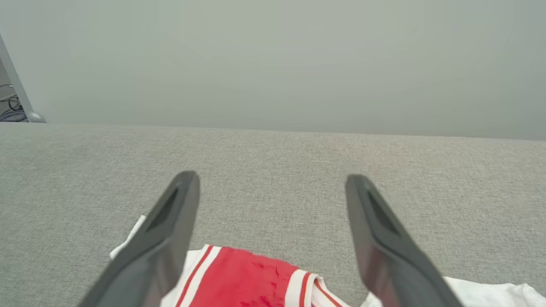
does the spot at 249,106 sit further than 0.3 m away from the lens Yes.
